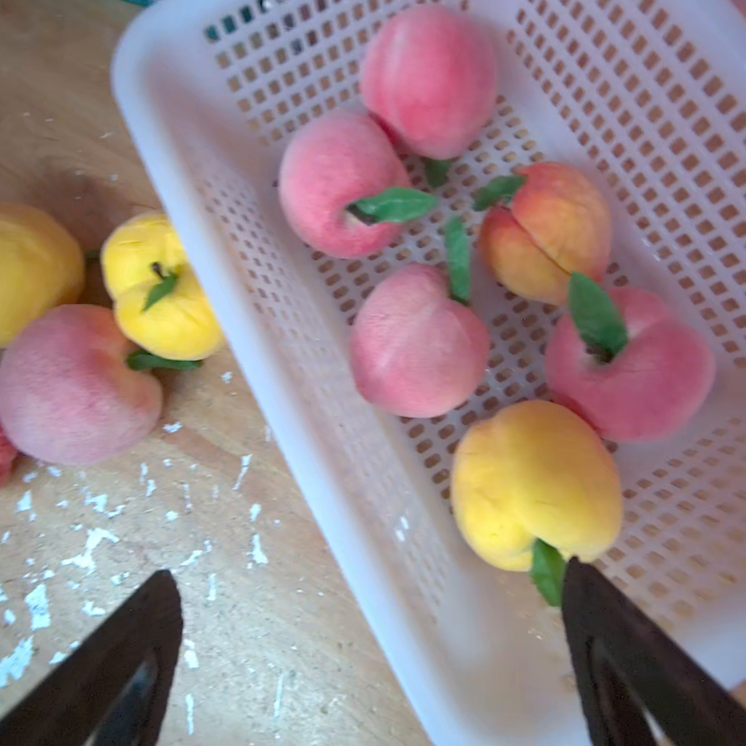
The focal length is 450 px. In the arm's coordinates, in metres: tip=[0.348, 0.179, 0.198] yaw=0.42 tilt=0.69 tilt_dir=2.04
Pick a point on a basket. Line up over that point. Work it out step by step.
Basket: pixel (718, 117)
Where the gripper would land: (383, 518)
Gap right in the image ≈ 0.165 m
Gap up in the image ≈ 0.177 m
Image right, in the arm's axes = (cos(yaw), sin(yaw)) = (cos(0.42), sin(0.42)) = (0.913, 0.408)
Image up, in the arm's axes = (-sin(yaw), cos(yaw)) = (-0.408, 0.913)
Move = gap right × image right + gap up × image up = 0.165 × (0.913, 0.408) + 0.177 × (-0.408, 0.913) = (0.078, 0.229) m
Target = tip + move = (0.348, 0.179) + (0.078, 0.229) = (0.426, 0.408) m
Length of the move = √(0.078² + 0.229²) = 0.242 m
Lined up before the move (within 0.02 m)? 0.242 ≥ 0.02, so no
